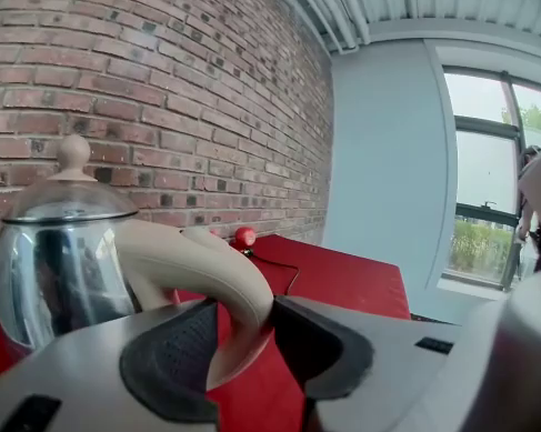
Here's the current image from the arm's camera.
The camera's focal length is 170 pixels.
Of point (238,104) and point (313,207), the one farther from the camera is point (313,207).
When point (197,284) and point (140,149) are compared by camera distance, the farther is point (140,149).
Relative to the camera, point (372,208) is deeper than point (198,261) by 133.6 centimetres.
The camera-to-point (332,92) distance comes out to 145.6 centimetres.
